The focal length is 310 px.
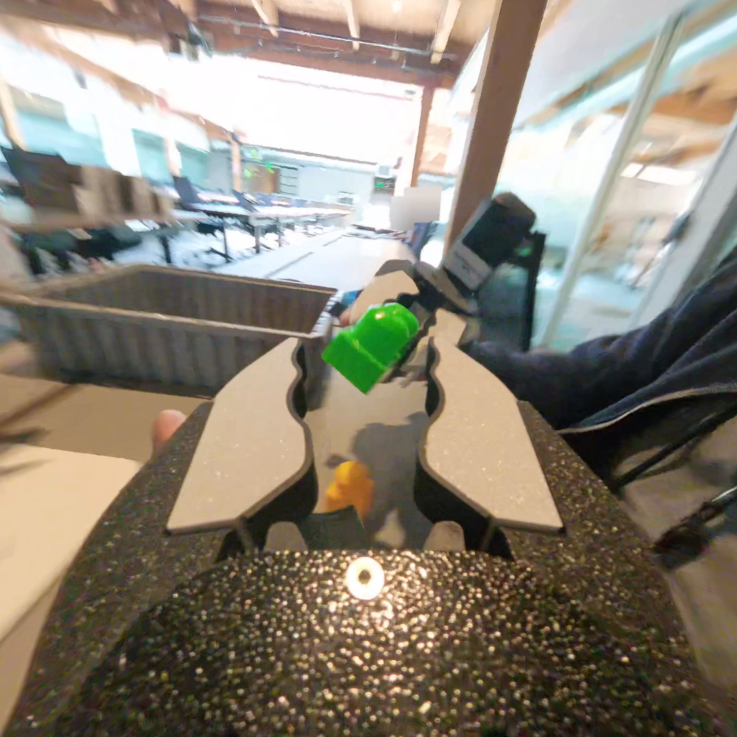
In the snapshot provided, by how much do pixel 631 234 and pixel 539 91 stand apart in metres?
2.250

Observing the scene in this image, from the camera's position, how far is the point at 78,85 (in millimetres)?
4533

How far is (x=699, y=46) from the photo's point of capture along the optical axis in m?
2.130

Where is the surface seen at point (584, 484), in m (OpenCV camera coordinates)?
(0.049, 0.027, 0.071)

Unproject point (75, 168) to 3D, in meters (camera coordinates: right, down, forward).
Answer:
(-1.845, -1.258, 1.951)

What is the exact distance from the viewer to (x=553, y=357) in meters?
0.443

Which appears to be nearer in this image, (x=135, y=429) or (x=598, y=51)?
(x=135, y=429)

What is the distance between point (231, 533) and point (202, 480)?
0.066 feet

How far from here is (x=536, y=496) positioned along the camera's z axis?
0.068 m

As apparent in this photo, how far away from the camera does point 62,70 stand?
441.1cm

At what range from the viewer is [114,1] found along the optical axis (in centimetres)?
420.3

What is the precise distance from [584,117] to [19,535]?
4.729 metres

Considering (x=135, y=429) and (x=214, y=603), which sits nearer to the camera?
(x=214, y=603)

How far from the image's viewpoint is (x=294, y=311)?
63.1 cm

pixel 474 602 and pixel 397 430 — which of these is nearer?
pixel 474 602

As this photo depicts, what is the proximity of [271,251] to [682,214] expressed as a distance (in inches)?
97.91

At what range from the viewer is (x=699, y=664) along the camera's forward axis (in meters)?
0.200

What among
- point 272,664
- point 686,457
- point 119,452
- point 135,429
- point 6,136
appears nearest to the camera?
point 272,664

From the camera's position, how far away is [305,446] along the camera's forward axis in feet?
0.262

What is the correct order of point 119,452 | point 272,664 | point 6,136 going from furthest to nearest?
point 6,136
point 119,452
point 272,664

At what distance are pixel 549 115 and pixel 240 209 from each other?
407.3 cm

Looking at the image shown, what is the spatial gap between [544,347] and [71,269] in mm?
3832

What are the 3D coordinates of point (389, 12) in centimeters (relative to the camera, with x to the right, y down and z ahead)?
(28.1, -473.2, 412.5)
